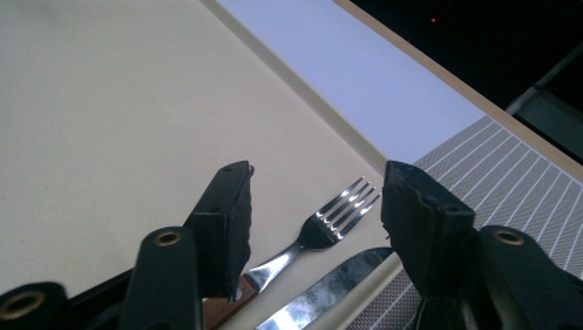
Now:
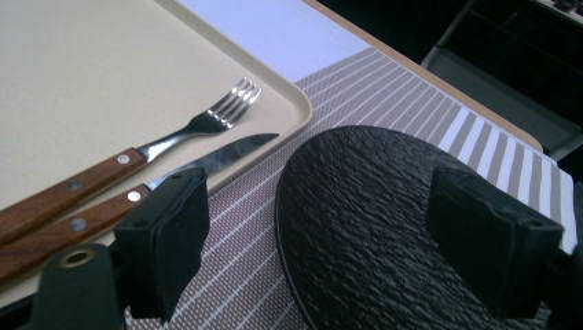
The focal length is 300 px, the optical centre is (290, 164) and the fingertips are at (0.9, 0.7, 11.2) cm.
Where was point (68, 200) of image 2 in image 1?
out of view
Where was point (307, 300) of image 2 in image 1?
out of view
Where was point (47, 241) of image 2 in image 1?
out of view
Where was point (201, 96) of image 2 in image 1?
[309, 192]
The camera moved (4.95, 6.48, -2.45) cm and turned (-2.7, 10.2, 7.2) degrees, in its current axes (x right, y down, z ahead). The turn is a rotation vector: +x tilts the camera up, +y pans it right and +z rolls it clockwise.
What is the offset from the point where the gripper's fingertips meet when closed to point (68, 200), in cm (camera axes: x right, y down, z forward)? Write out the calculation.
Match in image 1: out of view, so can't triangulate
Depth ≈ 14.6 cm
Right of the camera ≈ -11.0 cm
Down from the camera ≈ 1.7 cm
From the fingertips = (right, down, depth) - fingertips = (-11.0, 1.7, 14.6) - (0.9, 0.7, 11.2) = (-11.9, 1.0, 3.4) cm
Would the fingertips close on that exact spot? no
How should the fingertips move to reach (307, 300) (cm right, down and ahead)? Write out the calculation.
Match in image 1: out of view, so can't triangulate
Depth ≈ 14.0 cm
Right of the camera = (x - centre x) · depth / focal length = (307 - 290) · 14.0 / 300 = 0.8 cm
Down from the camera = (y - centre y) · depth / focal length = (300 - 164) · 14.0 / 300 = 6.3 cm
From the fingertips = (right, down, depth) - fingertips = (0.8, 6.3, 14.0) - (0.9, 0.7, 11.2) = (-0.1, 5.6, 2.8) cm
Would the fingertips close on that exact spot? no
